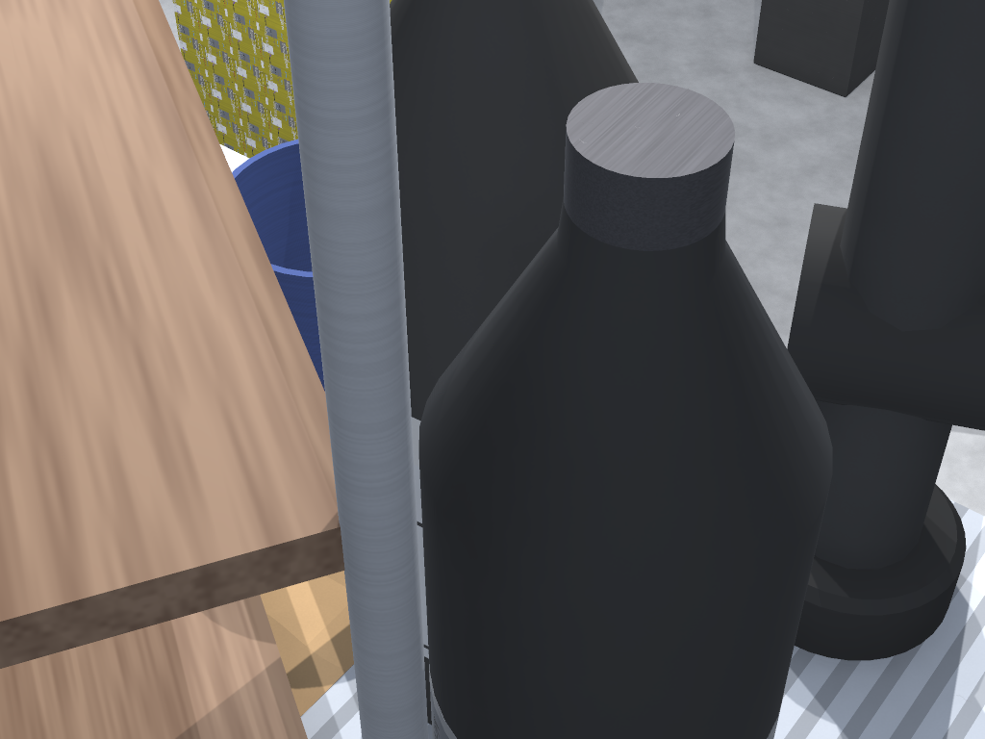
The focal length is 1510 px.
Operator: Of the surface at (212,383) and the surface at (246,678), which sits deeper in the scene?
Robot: the surface at (246,678)
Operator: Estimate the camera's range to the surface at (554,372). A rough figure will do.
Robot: 11 inches
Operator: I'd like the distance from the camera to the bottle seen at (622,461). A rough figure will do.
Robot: 11 inches
